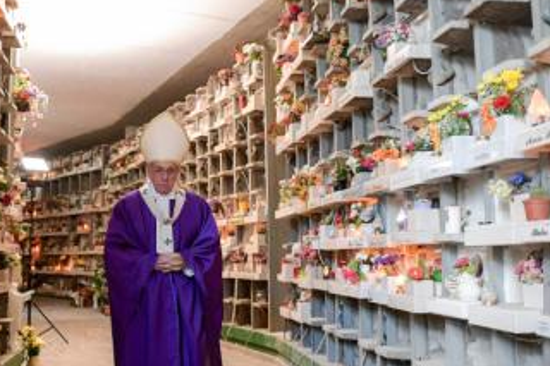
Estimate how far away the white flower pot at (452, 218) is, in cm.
346.7
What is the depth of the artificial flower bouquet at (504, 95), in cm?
276.6
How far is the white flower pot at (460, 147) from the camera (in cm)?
314.6
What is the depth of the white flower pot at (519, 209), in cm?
272.9
